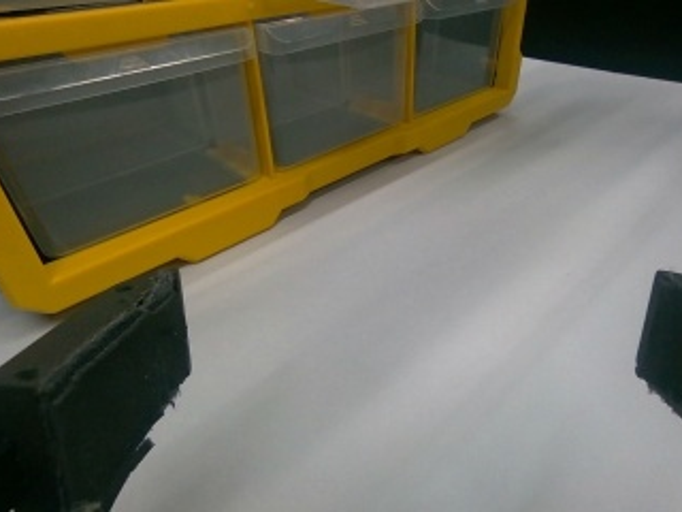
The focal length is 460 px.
> What's the distance between the spot at x=256, y=485 and the case at x=133, y=169?
149 millimetres
> Between the spot at x=678, y=126 and the spot at x=593, y=152, what's the distance?
105 millimetres
> Looking at this photo, what's the depth of the case at x=133, y=169?
219 millimetres
> Need the closer of the spot at x=474, y=210 and the spot at x=678, y=126 to the camera.
the spot at x=474, y=210
> What is the distance between the camera and the spot at x=653, y=472?
148 millimetres
> Which has more distance from the camera: the spot at x=550, y=472 or the spot at x=593, y=152?
the spot at x=593, y=152
> Check which of the spot at x=465, y=158 and the spot at x=256, y=485 is farther from the camera.
the spot at x=465, y=158
